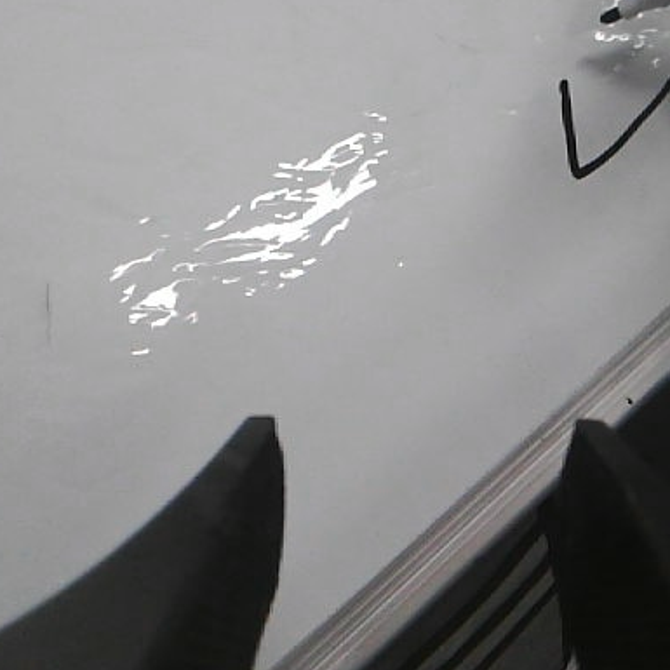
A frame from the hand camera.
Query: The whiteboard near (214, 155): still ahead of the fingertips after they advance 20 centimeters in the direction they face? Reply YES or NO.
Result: NO
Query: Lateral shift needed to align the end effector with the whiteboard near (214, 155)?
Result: 2 inches left
